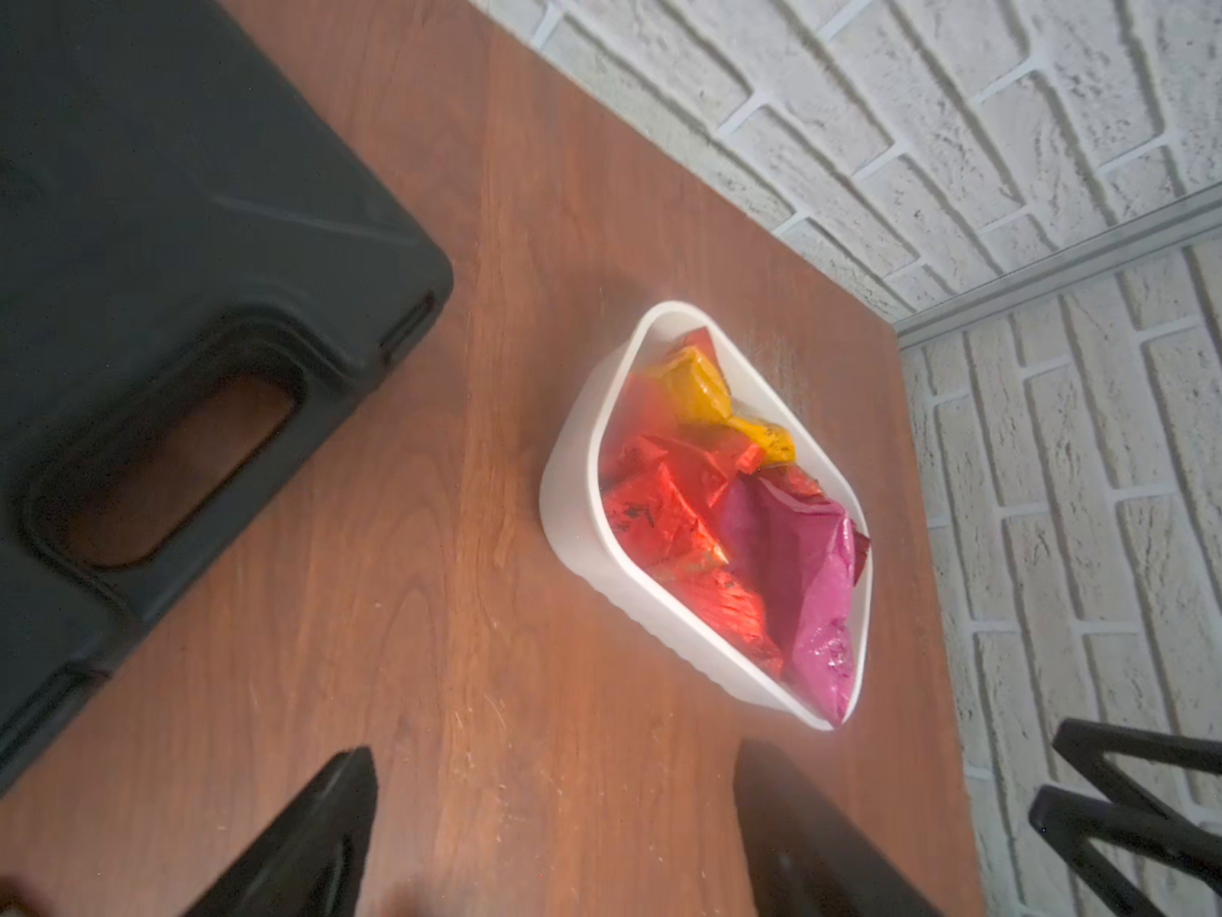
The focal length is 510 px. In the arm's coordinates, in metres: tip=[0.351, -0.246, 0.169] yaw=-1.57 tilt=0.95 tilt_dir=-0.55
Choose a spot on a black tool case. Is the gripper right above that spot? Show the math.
Black tool case: at (75, 319)
Going straight down, the gripper lands at: (341, 696)
Offset right in the picture ~ -0.098 m
Offset up in the picture ~ 0.101 m
Picture right, in the arm's axes = (cos(yaw), sin(yaw)) = (cos(-1.57), sin(-1.57)) = (0.001, -1.000)
Picture up, in the arm's axes = (-sin(yaw), cos(yaw)) = (1.000, 0.001)
Move = offset right * picture right + offset up * picture up = -0.098 * (0.001, -1.000) + 0.101 * (1.000, 0.001) = (0.101, 0.098) m
Target = tip + move = (0.351, -0.246) + (0.101, 0.098) = (0.452, -0.148) m
Length of the move = sqrt(0.101**2 + 0.098**2) = 0.141 m
Lined up (within 0.02 m)? 0.141 >= 0.02, so no
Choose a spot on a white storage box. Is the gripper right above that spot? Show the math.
White storage box: at (574, 509)
Going straight down, the gripper lands at: (341, 696)
Offset right in the picture ~ 0.085 m
Offset up in the picture ~ 0.077 m
Picture right, in the arm's axes = (cos(yaw), sin(yaw)) = (cos(-1.57), sin(-1.57)) = (0.001, -1.000)
Picture up, in the arm's axes = (-sin(yaw), cos(yaw)) = (1.000, 0.001)
Move = offset right * picture right + offset up * picture up = 0.085 * (0.001, -1.000) + 0.077 * (1.000, 0.001) = (0.077, -0.085) m
Target = tip + move = (0.351, -0.246) + (0.077, -0.085) = (0.428, -0.331) m
Length of the move = sqrt(0.077**2 + (-0.085)**2) = 0.115 m
Lined up (within 0.02 m)? 0.115 >= 0.02, so no
